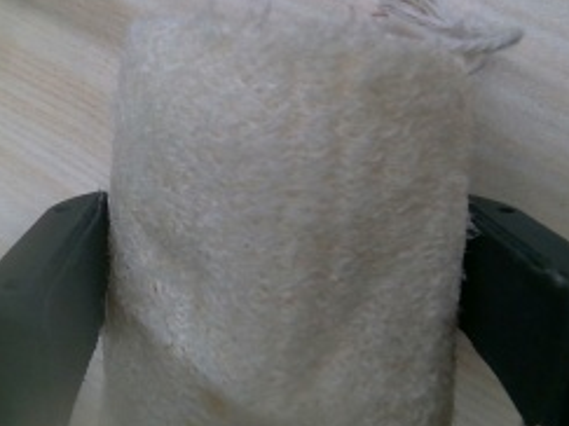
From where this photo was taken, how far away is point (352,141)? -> 6.8 cm
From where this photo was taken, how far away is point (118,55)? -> 12.9 cm
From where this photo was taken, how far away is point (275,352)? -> 7.2 cm
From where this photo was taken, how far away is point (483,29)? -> 11.2 cm
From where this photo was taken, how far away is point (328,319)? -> 7.3 cm
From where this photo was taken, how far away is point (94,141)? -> 13.5 cm
